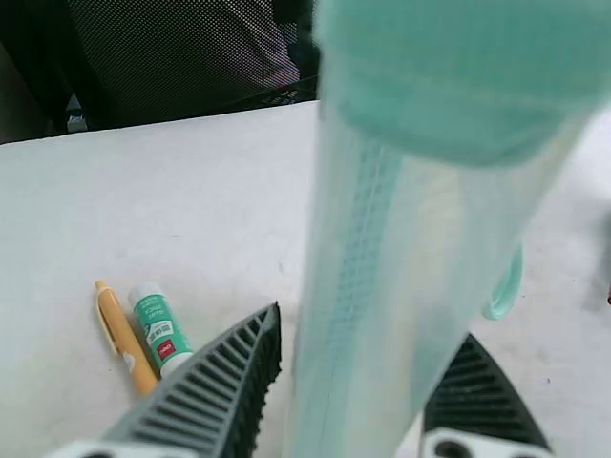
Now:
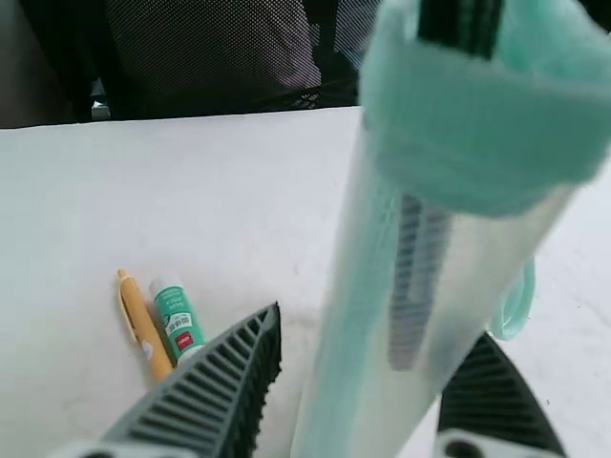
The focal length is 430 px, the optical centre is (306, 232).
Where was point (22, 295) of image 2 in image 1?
out of view
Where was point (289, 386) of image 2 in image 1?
[280, 387]
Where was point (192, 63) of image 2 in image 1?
[163, 71]
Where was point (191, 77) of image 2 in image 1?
[164, 85]
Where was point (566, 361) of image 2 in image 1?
[562, 337]
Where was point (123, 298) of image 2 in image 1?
[102, 310]
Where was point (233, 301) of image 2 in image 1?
[217, 304]
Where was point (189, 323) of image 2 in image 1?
[170, 331]
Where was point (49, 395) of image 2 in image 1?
[28, 417]
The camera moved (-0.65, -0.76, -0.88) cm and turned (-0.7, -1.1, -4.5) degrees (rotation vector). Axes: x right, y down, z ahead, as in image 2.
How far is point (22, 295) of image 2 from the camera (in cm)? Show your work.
Same point in image 1: out of view, so can't triangulate
Depth by eye ≈ 29.8 cm
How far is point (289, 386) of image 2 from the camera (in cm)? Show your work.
Same point in image 1: (280, 387)
Lens distortion: small
Without the rotation = (280, 387) rotated by (0.7, 1.1, 4.5) degrees = (277, 379)
Shift in x = 277 - 289 = -12 px
Pixels from centre = 277 - 306 = -29 px
Depth = (focal length * move right - pixels from centre * move ahead) / shift = (430 * (-0.65) - (-29) * (-0.88)) / (-12) = (-279.5 - 25.52) / (-12) = -305.02 / (-12) = 25.4 cm
